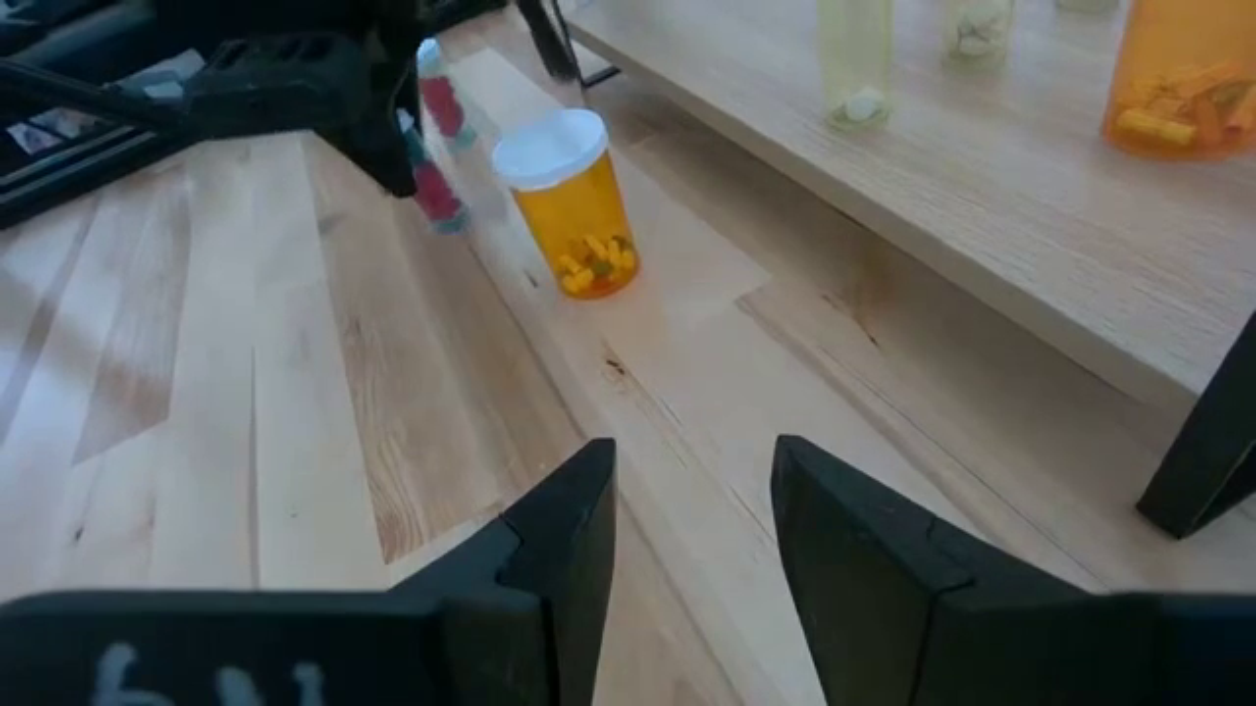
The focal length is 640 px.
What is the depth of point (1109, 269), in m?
0.160
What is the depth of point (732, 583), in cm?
17.9
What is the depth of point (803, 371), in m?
0.224
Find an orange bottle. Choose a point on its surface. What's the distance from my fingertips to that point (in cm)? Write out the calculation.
Where the fingertips would meet: at (699, 464), depth ≈ 10.9 cm
Orange bottle: at (574, 202), depth ≈ 24.5 cm
Ahead = object depth − fingertip depth = 24.5 − 10.9 = 13.6 cm
Right of the fingertips ≈ -3.5 cm
Down from the fingertips ≈ -7.8 cm
Straight-line distance = √(ahead² + right² + down²) = √(13.6² + (-3.5)² + (-7.8)²) = 16.1 cm
